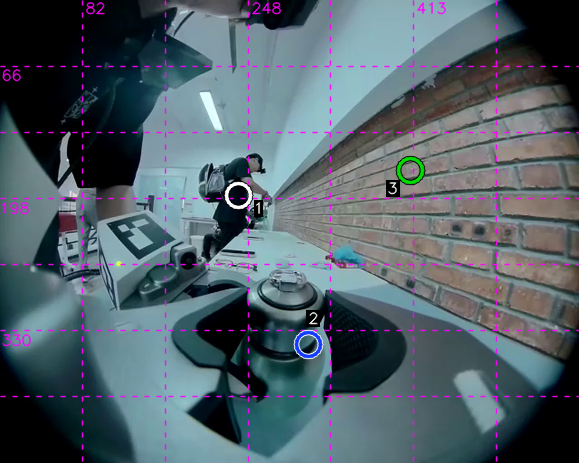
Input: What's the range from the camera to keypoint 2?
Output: 3.1 inches
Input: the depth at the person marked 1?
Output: 48.1 inches
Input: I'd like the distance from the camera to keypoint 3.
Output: 12.9 inches
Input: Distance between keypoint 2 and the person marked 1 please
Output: 51.4 inches
